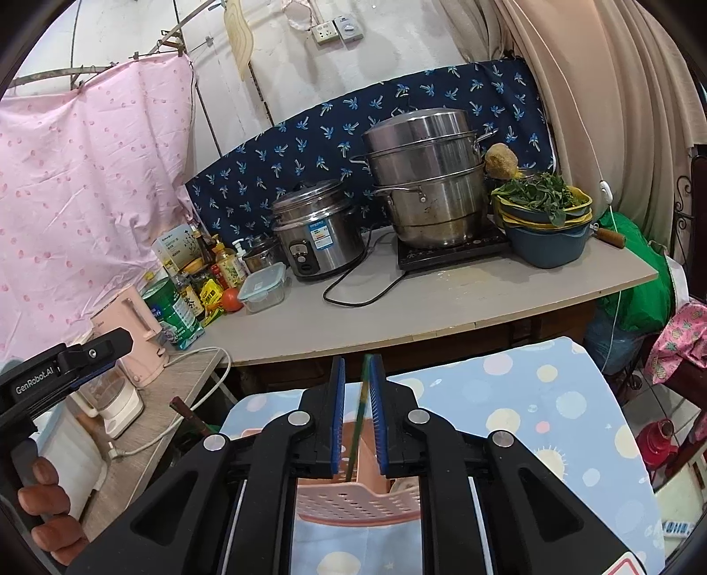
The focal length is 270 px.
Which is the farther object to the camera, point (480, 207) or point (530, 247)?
point (480, 207)

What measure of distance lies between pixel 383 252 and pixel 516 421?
64.1 cm

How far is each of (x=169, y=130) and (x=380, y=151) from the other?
0.939 metres

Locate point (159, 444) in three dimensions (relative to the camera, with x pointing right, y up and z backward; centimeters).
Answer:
(-36.8, -27.5, -35.9)

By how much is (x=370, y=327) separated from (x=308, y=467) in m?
0.475

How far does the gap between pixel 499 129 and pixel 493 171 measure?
0.811 feet

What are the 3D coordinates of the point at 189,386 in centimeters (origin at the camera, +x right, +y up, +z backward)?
(-36.3, -19.4, -49.6)

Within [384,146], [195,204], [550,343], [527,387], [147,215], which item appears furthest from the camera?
[195,204]

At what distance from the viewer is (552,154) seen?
62.5cm

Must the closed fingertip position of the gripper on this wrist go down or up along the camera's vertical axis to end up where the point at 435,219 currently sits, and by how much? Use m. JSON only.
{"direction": "up", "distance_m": 0.210}

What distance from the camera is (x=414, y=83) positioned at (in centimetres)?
68.8

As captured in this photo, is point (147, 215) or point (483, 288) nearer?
point (483, 288)

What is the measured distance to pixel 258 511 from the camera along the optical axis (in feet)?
0.138

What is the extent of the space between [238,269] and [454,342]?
0.792 m

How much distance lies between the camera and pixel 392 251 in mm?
827

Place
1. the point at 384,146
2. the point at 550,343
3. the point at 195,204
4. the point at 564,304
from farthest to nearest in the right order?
the point at 195,204, the point at 384,146, the point at 564,304, the point at 550,343

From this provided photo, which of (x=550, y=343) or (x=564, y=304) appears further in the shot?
(x=564, y=304)

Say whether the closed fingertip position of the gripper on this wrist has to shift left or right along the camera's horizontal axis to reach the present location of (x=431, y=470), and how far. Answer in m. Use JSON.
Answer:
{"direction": "right", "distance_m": 0.017}

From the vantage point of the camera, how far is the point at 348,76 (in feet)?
2.584

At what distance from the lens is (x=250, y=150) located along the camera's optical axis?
0.879 meters

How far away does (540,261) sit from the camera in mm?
490

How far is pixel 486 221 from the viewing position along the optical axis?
0.622 metres

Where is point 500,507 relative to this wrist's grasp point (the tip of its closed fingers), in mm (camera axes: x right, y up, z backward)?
(34, -14, 85)

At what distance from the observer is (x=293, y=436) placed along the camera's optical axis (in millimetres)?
68

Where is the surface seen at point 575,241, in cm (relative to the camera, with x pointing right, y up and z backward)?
(46.0, 11.7, -42.6)

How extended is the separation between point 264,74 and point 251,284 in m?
0.870

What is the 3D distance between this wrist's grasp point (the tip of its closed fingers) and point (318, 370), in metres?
0.515
